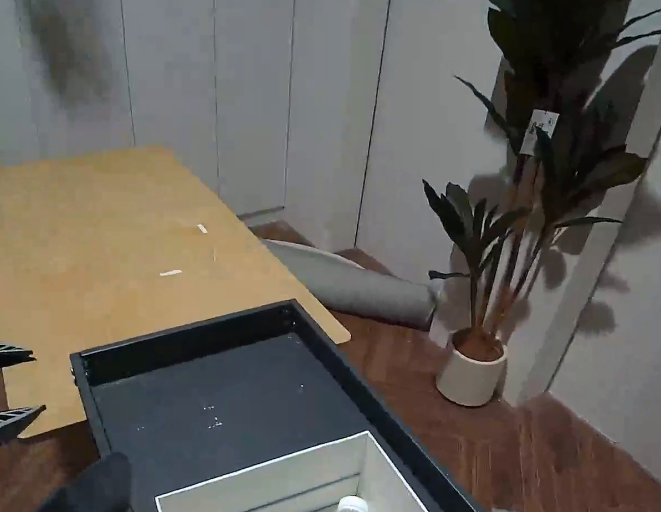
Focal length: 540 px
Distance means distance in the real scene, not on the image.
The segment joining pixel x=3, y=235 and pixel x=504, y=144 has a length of 154.4 centimeters.
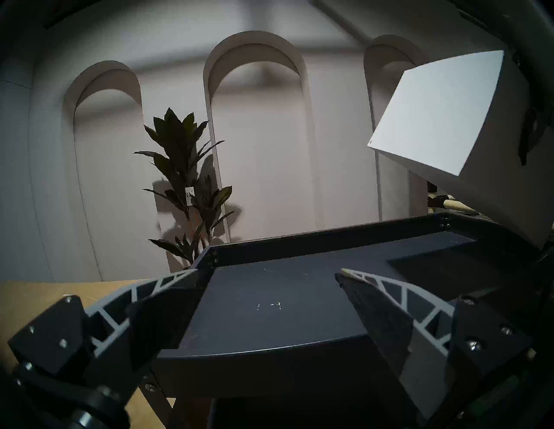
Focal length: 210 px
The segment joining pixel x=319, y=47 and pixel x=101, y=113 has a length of 194.5 centimeters.
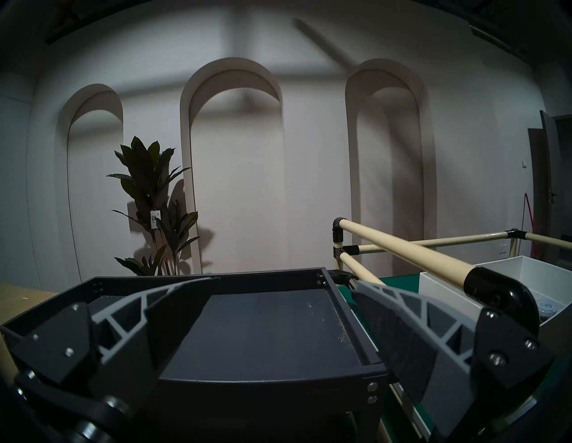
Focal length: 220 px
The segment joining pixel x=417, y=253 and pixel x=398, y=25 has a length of 247.4 centimeters.
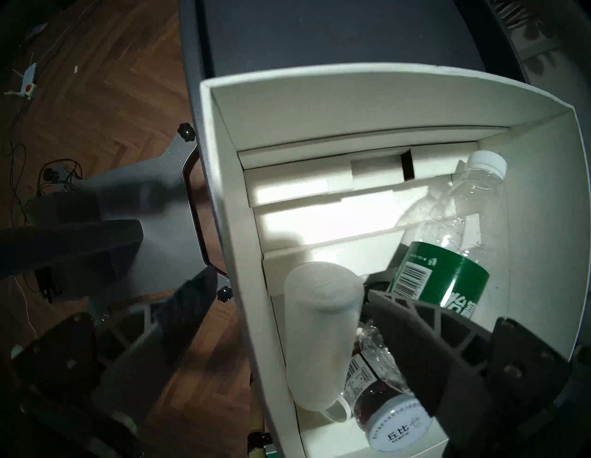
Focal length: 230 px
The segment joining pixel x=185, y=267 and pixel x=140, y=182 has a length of 39.6 centimeters.
